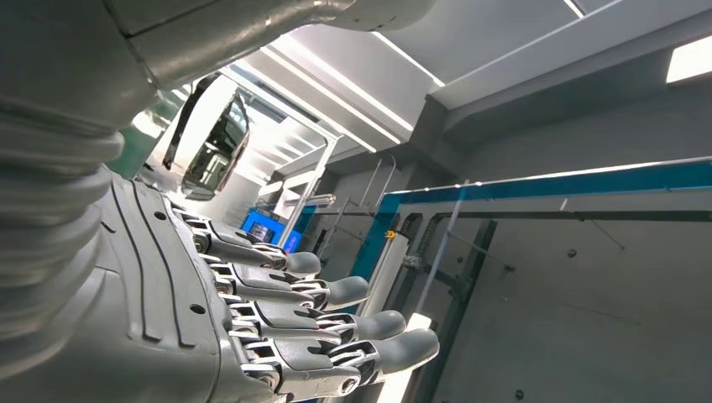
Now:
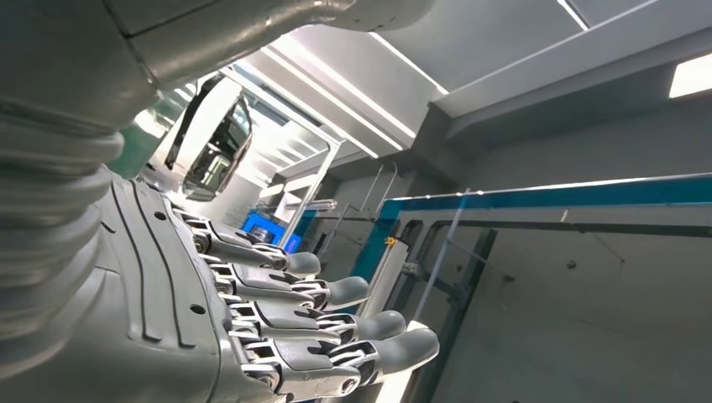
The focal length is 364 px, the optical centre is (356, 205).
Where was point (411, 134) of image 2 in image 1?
[409, 127]
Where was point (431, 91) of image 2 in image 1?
[428, 83]
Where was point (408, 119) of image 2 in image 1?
[405, 113]
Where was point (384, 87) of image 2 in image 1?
[381, 81]
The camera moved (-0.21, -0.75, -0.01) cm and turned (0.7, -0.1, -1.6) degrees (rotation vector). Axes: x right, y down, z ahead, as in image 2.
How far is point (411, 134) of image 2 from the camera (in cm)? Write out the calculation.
Same point in image 1: (409, 127)
Lens distortion: small
Without the rotation = (409, 127) rotated by (-0.7, 0.1, 1.6) degrees = (412, 133)
Disparity in x = 412 - 411 = 1 px, too small to triangulate
Depth: about 383.4 cm
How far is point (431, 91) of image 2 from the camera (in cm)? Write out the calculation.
Same point in image 1: (428, 83)
Lens distortion: small
Without the rotation = (428, 83) rotated by (-0.7, 0.1, 1.6) degrees = (432, 90)
Disparity in x = 432 - 431 = 1 px, too small to triangulate
Depth: about 383.2 cm
